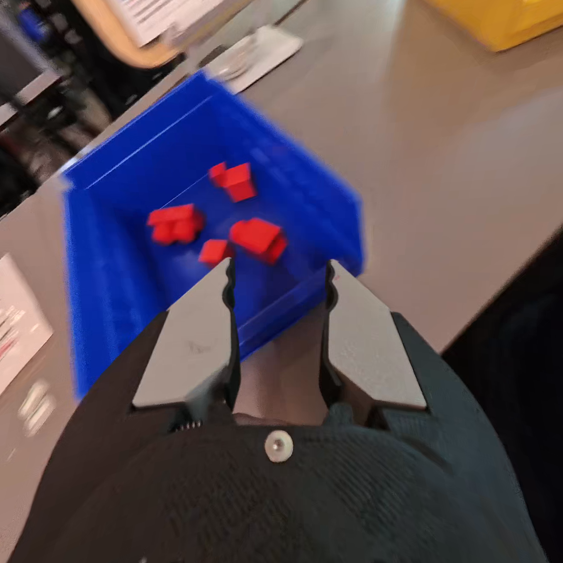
Question: Find the depth of the table at column 426, row 152. Report lengths in centimeters.
Answer: 26.0

Question: Find the depth of the spot at pixel column 266, row 220. Report lengths in centimeters.
Answer: 28.9

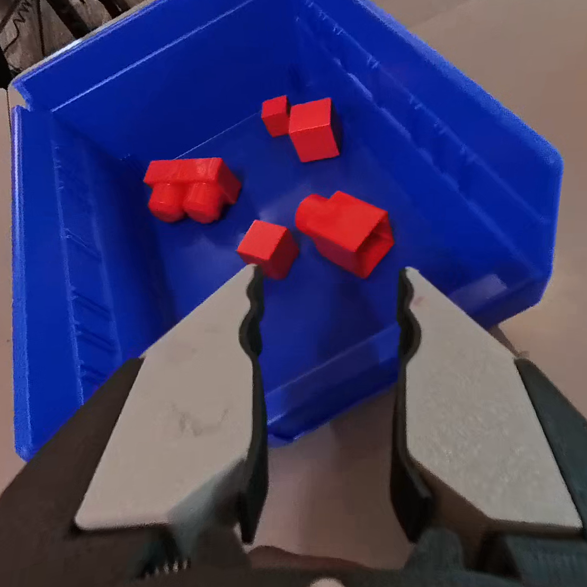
Question: Find the depth of the studded brick at column 189, row 187. Report lengths in centimeters.
Answer: 31.9

Question: Find the depth of the hollow block at column 346, row 232. Report lengths in centimeters.
Answer: 24.2

